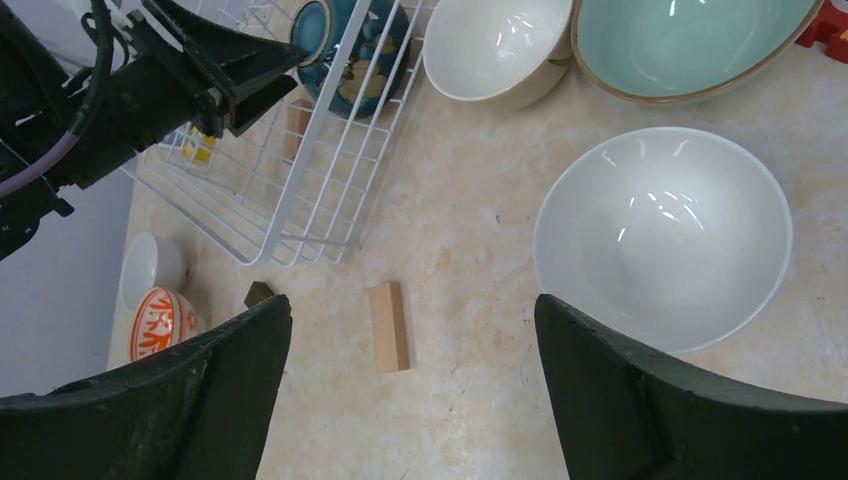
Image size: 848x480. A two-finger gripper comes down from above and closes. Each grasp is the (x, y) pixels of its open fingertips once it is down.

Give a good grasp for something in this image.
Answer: [[388, 278], [395, 380]]

